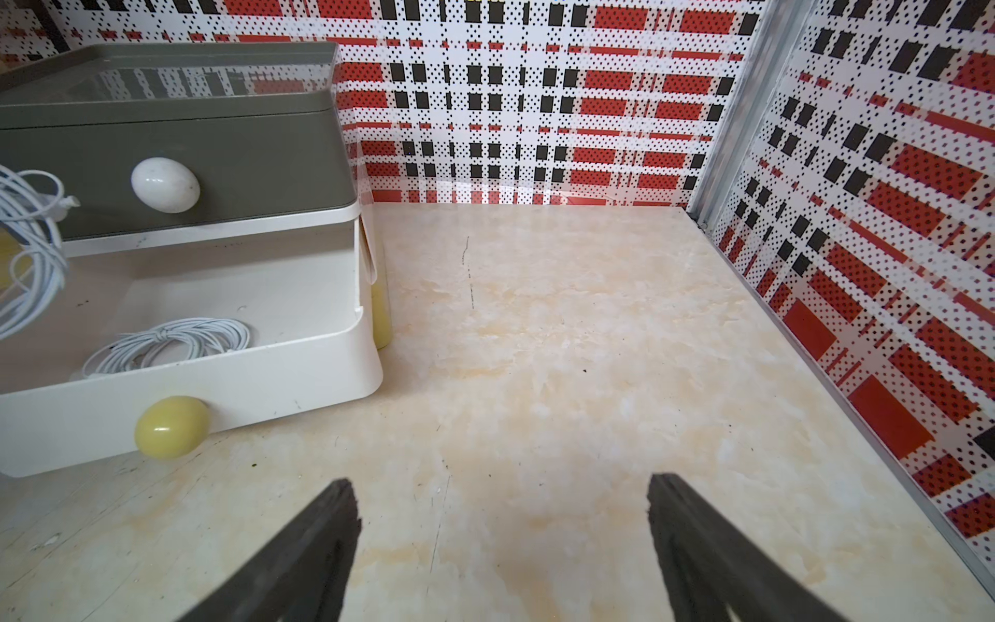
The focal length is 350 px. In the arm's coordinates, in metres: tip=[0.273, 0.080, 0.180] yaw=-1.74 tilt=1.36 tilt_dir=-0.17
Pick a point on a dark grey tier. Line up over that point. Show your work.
Dark grey tier: pixel (243, 162)
Going straight down, the gripper lands: below the image
Gap right in the image ≈ -0.165 m
Gap up in the image ≈ 0.180 m
Image right, in the arm's axes = (cos(yaw), sin(yaw)) = (cos(-1.74), sin(-1.74)) = (-0.168, -0.986)
Image up, in the arm's axes = (-sin(yaw), cos(yaw)) = (0.986, -0.168)
Move = gap right × image right + gap up × image up = -0.165 × (-0.168, -0.986) + 0.180 × (0.986, -0.168) = (0.205, 0.132) m
New position = tip + move = (0.273, 0.080) + (0.205, 0.132) = (0.478, 0.212) m
Length of the move = √(0.205² + 0.132²) = 0.244 m
Lined up before the move (within 0.02 m)? 0.244 ≥ 0.02, so no
